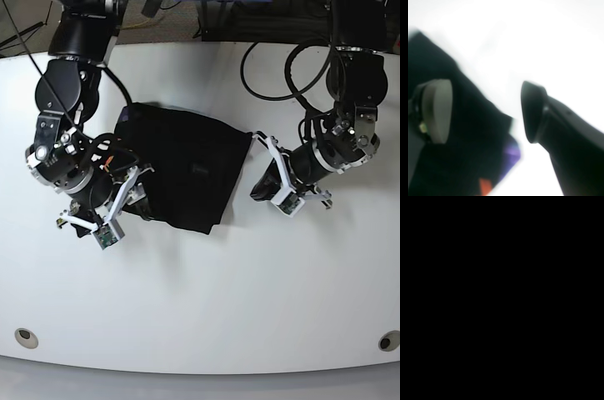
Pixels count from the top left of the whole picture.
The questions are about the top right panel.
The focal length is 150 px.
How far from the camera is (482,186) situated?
224 millimetres

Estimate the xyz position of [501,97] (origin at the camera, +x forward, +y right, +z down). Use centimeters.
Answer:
(27.3, -0.9, -0.2)

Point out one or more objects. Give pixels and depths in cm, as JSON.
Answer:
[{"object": "shirt", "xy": [463, 135], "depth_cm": 23.6}]

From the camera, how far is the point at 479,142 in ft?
0.787

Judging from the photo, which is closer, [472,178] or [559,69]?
[472,178]

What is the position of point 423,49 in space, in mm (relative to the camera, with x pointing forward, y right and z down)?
(258, -153, -90)

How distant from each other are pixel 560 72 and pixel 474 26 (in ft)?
0.657

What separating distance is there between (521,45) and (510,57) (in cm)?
3.7

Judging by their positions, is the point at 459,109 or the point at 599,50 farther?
the point at 599,50

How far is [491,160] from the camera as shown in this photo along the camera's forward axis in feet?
0.778

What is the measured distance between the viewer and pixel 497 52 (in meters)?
0.299

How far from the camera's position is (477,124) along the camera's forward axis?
0.247 m

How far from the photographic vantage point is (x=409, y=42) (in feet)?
0.836

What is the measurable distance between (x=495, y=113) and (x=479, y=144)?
0.192 ft

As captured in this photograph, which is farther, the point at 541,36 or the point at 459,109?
the point at 541,36

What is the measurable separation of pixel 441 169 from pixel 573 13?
438 mm

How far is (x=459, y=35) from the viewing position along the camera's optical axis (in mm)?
287

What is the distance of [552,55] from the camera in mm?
329
